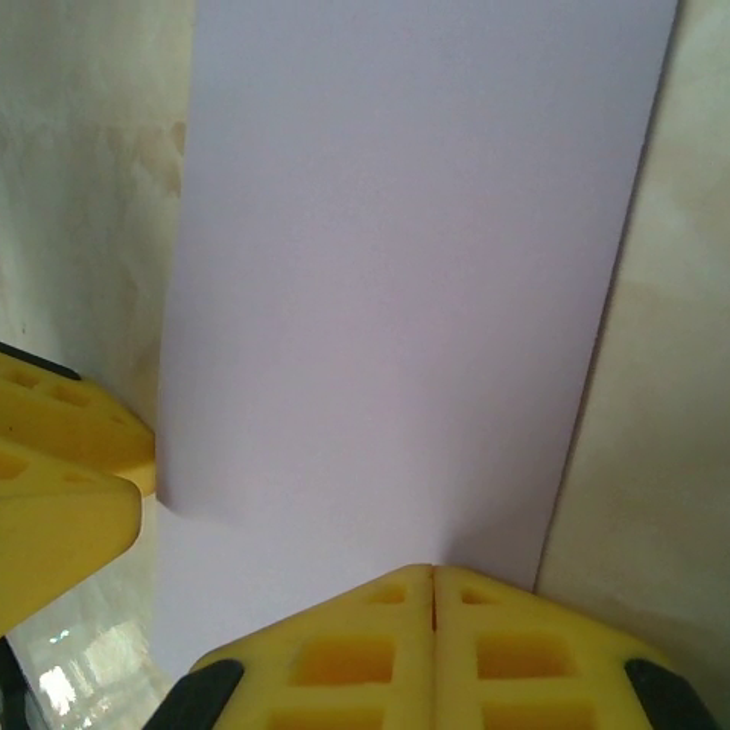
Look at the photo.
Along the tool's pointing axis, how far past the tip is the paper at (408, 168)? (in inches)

0.9

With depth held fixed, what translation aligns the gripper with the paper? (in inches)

0.1 left, 2.4 up

